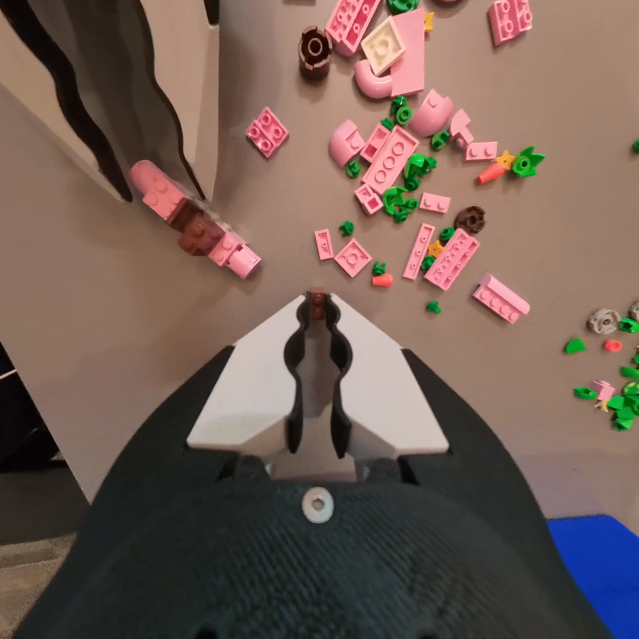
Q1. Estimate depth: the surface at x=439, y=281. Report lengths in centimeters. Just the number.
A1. 15.9

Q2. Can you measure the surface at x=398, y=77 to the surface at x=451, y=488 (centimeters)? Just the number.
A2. 17.5

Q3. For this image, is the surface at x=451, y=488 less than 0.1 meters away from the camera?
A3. yes

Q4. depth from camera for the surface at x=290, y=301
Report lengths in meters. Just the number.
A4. 0.168

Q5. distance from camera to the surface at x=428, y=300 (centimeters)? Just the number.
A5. 16.9

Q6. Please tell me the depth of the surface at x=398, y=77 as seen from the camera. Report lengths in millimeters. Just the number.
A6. 134

